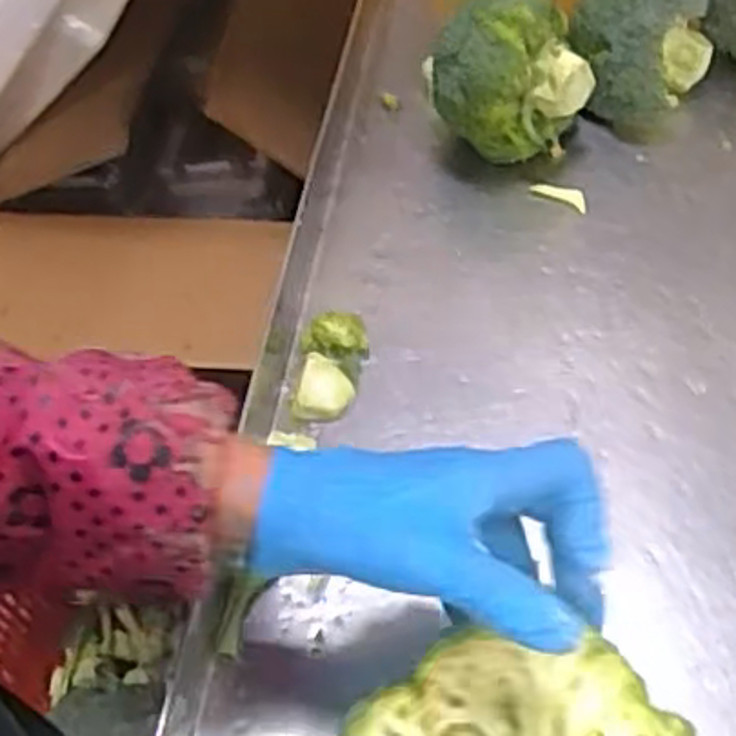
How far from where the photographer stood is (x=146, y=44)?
40.27 inches

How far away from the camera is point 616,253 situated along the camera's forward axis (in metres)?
0.658

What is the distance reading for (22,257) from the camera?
1041mm

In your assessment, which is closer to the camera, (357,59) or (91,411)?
(91,411)

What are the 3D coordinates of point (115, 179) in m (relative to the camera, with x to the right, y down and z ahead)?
(-0.241, -0.181, 1.049)

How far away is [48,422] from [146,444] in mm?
37

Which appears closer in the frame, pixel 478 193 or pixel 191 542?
pixel 191 542

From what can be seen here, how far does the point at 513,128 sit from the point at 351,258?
12.9cm

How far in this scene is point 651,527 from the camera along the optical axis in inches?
22.10

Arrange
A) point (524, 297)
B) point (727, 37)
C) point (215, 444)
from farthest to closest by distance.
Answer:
point (727, 37), point (524, 297), point (215, 444)

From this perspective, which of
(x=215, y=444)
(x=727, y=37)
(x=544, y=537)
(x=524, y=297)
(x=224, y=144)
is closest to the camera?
(x=215, y=444)

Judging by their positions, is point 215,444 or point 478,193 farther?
point 478,193

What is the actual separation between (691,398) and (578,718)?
0.723 feet

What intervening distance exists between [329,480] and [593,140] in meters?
0.384

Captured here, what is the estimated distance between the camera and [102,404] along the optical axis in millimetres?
424

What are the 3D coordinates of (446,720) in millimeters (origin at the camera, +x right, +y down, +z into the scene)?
(32, 143, 451)

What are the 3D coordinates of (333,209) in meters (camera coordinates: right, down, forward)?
(-0.022, -0.101, 0.697)

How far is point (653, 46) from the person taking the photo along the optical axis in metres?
0.668

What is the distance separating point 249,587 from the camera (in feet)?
1.829

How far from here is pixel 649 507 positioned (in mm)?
565

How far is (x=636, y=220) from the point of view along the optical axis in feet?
2.190

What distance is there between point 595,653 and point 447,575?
0.092m

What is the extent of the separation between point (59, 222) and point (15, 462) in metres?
0.662
